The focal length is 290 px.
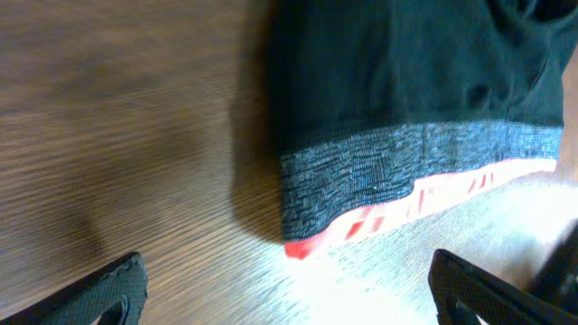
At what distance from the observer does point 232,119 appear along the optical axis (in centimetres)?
12.8

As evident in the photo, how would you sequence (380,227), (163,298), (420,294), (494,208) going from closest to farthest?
(163,298) → (380,227) → (420,294) → (494,208)

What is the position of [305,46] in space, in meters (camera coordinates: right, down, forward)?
(0.007, -0.052, 0.131)

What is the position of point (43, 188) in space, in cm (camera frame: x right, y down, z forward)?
(-8.0, 0.8, 9.3)

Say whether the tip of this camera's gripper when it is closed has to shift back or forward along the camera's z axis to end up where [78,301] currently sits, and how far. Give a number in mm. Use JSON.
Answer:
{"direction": "back", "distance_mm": 29}

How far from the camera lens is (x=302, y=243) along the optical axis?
0.415ft

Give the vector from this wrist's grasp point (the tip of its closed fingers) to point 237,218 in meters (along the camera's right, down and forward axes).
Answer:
(-0.023, -0.009, 0.037)

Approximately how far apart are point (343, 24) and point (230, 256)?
120 mm

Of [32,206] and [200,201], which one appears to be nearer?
[32,206]

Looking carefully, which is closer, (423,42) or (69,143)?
(69,143)

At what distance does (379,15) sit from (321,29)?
3.7 centimetres

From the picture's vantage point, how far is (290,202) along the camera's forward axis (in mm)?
126

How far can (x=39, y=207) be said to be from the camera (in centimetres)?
9.3

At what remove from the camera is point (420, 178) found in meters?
0.193

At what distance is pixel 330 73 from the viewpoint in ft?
0.447

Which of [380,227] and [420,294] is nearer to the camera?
[380,227]

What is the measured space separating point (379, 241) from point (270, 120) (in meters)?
0.109

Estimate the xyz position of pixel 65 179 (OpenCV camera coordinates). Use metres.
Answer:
(-0.075, 0.005, 0.096)

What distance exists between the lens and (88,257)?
3.99 inches

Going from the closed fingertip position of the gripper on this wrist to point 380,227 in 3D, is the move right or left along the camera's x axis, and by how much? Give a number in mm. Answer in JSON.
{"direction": "right", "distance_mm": 56}

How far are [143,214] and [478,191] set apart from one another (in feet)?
0.864

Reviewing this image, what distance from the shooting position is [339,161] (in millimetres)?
138

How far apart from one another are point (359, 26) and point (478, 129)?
5.46 inches

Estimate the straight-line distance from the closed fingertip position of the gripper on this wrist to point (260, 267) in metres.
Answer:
0.050

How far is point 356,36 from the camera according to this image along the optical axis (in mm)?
142

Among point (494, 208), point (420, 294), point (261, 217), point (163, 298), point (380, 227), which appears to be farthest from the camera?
point (494, 208)

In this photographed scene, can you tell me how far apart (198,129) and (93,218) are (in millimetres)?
49
